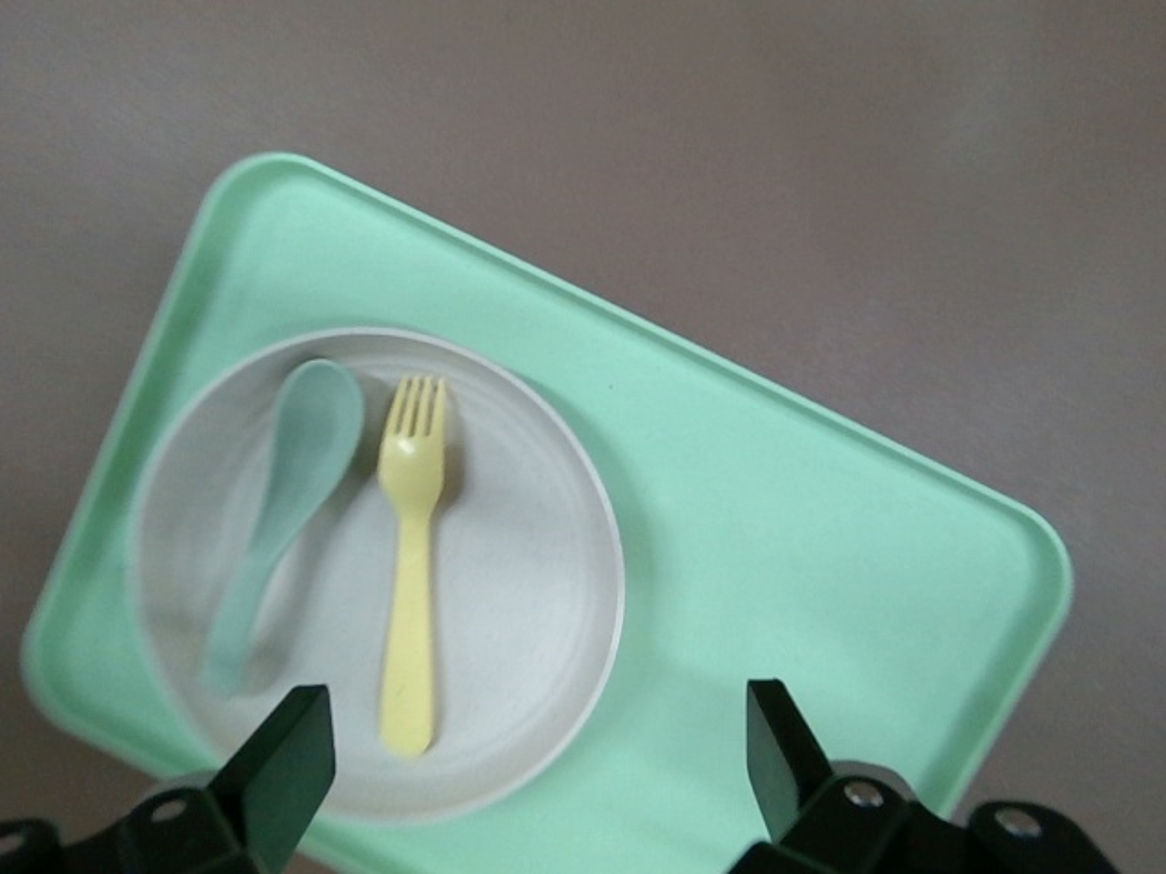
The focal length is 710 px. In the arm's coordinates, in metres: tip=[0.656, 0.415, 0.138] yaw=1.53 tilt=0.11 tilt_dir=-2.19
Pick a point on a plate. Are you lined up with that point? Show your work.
Plate: at (529, 556)
Going straight down, the gripper lands at: (587, 567)
Gap right in the image ≈ -0.024 m
Gap up in the image ≈ 0.004 m
Image right, in the arm's axes = (cos(yaw), sin(yaw)) = (cos(1.53), sin(1.53)) = (0.041, 0.999)
Image up, in the arm's axes = (-sin(yaw), cos(yaw)) = (-0.999, 0.041)
Move = gap right * image right + gap up * image up = -0.024 * (0.041, 0.999) + 0.004 * (-0.999, 0.041) = (-0.005, -0.024) m
Target = tip + move = (0.656, 0.415) + (-0.005, -0.024) = (0.651, 0.391) m
Distance to move = sqrt((-0.005)^2 + (-0.024)^2) = 0.025 m
Lined up (within 0.02 m)? 0.025 >= 0.02, so no
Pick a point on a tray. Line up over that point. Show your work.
Tray: at (804, 550)
Going straight down, the gripper lands at: (587, 567)
Gap right in the image ≈ 0.089 m
Gap up in the image ≈ 0.007 m
Image right, in the arm's axes = (cos(yaw), sin(yaw)) = (cos(1.53), sin(1.53)) = (0.041, 0.999)
Image up, in the arm's axes = (-sin(yaw), cos(yaw)) = (-0.999, 0.041)
Move = gap right * image right + gap up * image up = 0.089 * (0.041, 0.999) + 0.007 * (-0.999, 0.041) = (-0.003, 0.089) m
Target = tip + move = (0.656, 0.415) + (-0.003, 0.089) = (0.653, 0.504) m
Distance to move = sqrt((-0.003)^2 + 0.089^2) = 0.089 m
Lined up to begin with (within 0.02 m)? 0.089 >= 0.02, so no
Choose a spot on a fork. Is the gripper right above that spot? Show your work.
Fork: at (410, 468)
Going straight down, the gripper lands at: (587, 567)
Gap right in the image ≈ -0.068 m
Gap up in the image ≈ 0.043 m
Image right, in the arm's axes = (cos(yaw), sin(yaw)) = (cos(1.53), sin(1.53)) = (0.041, 0.999)
Image up, in the arm's axes = (-sin(yaw), cos(yaw)) = (-0.999, 0.041)
Move = gap right * image right + gap up * image up = -0.068 * (0.041, 0.999) + 0.043 * (-0.999, 0.041) = (-0.046, -0.066) m
Target = tip + move = (0.656, 0.415) + (-0.046, -0.066) = (0.610, 0.349) m
Distance to move = sqrt((-0.046)^2 + (-0.066)^2) = 0.080 m
Lined up (within 0.02 m)? 0.080 >= 0.02, so no
